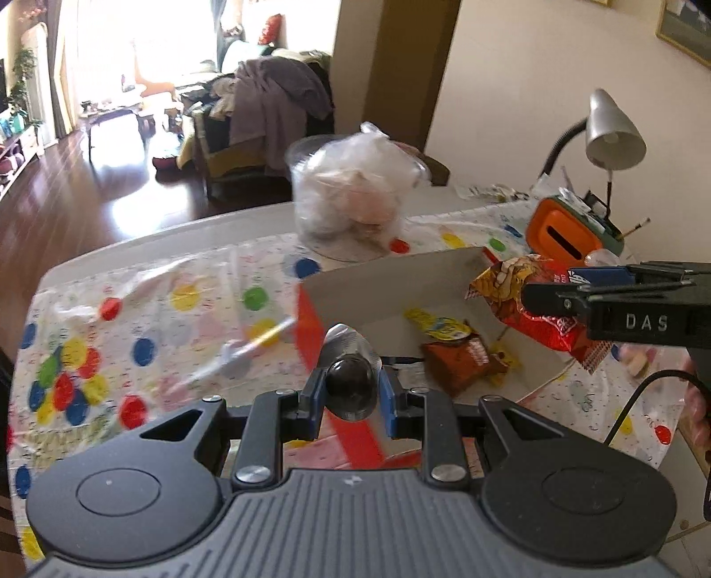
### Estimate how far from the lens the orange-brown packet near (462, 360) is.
approximately 0.38 m

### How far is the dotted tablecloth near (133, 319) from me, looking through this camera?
approximately 0.41 m

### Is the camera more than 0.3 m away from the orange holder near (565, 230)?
yes

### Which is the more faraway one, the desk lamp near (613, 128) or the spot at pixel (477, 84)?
the spot at pixel (477, 84)

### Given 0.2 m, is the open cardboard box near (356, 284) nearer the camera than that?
no

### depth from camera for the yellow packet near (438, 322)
approximately 0.44 m

